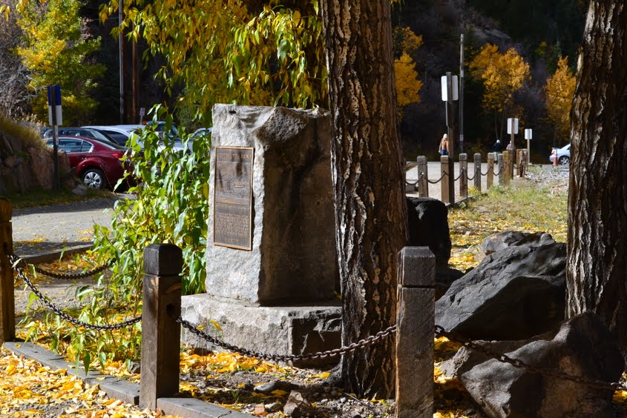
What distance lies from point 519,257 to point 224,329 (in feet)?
8.24

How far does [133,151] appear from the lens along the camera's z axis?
26.1ft

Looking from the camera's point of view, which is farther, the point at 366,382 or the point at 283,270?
the point at 283,270

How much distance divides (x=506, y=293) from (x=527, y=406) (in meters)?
1.61

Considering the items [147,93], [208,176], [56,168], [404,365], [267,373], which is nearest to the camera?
[404,365]

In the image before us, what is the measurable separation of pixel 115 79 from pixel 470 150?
2552 centimetres

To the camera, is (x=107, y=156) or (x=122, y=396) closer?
(x=122, y=396)

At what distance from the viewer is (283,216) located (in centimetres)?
640

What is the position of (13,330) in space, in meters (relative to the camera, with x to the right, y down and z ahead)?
(-2.34, 0.95, 6.74)

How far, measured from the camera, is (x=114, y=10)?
10913mm

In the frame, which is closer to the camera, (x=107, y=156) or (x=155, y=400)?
(x=155, y=400)

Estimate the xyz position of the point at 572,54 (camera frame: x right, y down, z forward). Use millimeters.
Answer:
(21068, -12585, 71369)

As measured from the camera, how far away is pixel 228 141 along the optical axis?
6616mm

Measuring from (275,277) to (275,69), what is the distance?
1440cm

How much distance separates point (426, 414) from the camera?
3.70m

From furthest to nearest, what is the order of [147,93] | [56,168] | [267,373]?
[147,93] > [56,168] > [267,373]

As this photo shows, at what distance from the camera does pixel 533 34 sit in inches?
2878

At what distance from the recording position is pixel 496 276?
6715 millimetres

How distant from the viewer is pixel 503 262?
281 inches

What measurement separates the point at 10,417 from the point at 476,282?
11.7 feet

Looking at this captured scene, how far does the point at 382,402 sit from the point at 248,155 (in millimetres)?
2153

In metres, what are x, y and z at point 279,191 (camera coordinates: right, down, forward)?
(-0.25, -0.13, 6.37)

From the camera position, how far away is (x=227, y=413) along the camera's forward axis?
474cm
